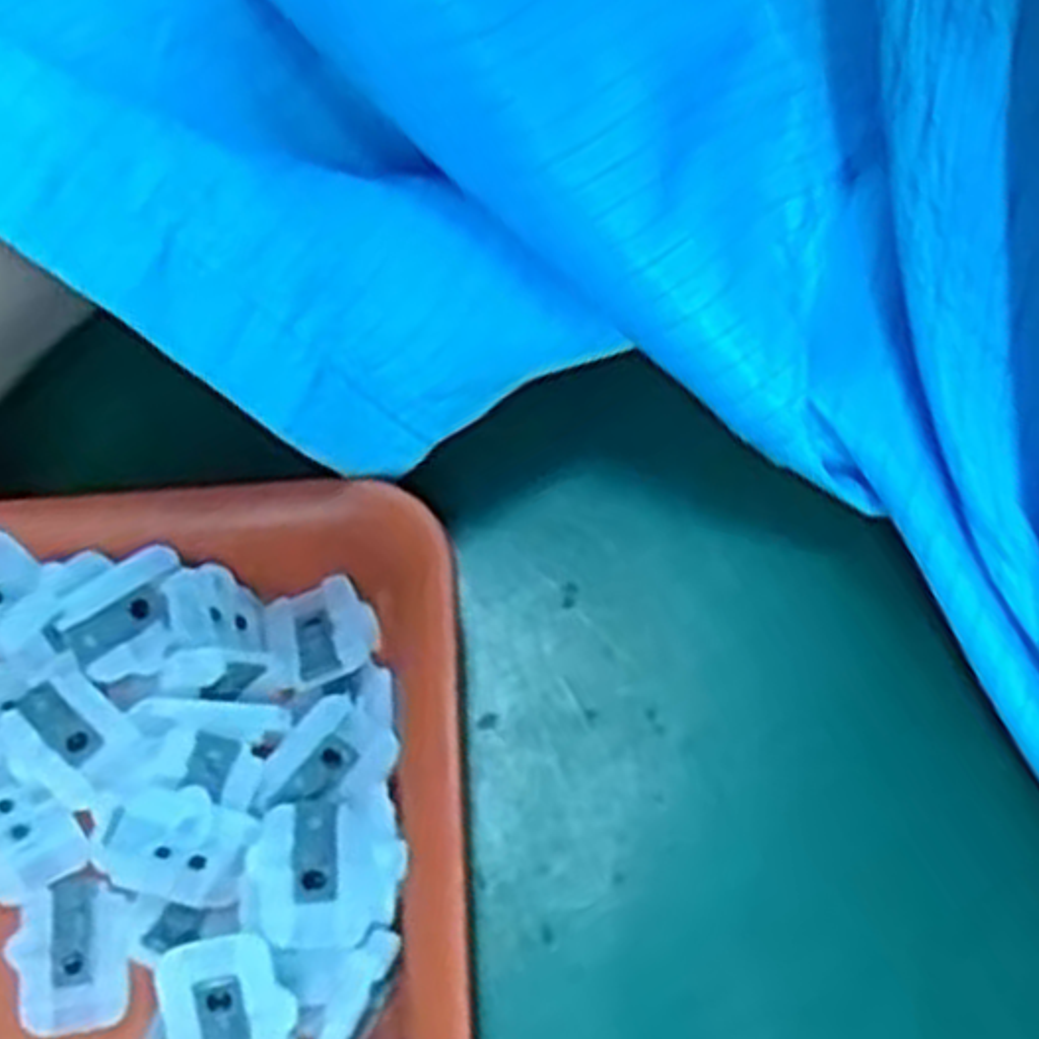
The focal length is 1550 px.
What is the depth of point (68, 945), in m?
0.23
